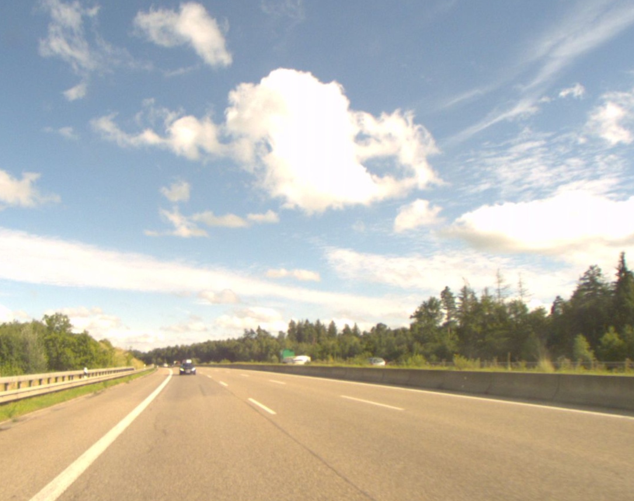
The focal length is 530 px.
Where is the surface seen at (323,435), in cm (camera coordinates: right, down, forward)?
(10, 376, 1070)

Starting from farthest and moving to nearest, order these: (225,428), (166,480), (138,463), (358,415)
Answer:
1. (358,415)
2. (225,428)
3. (138,463)
4. (166,480)

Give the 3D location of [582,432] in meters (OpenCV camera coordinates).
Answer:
(4.98, 3.63, 11.29)

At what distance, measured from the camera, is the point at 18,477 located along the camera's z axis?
6543 millimetres

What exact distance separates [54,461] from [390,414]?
9.12 metres

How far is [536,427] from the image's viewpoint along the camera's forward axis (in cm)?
1197

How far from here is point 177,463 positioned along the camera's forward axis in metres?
7.77

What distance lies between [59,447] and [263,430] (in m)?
4.42

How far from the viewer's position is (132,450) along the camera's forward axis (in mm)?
8863

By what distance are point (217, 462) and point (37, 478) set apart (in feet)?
9.21

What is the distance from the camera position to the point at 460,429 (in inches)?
457

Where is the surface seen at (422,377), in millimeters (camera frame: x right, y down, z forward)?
(4671, 6013, 25924)

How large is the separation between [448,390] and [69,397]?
15.6 metres

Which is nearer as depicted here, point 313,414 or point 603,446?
point 603,446

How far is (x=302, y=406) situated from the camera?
1686 centimetres

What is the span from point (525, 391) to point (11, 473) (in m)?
16.2

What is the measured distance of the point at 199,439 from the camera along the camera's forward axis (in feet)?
33.1

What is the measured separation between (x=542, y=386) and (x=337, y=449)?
10.9m

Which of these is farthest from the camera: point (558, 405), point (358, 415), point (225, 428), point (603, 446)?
point (558, 405)

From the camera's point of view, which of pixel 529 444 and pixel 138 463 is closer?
pixel 138 463

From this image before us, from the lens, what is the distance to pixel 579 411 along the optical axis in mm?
14939

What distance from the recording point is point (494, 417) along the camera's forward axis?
45.2 feet

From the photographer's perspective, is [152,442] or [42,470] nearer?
[42,470]
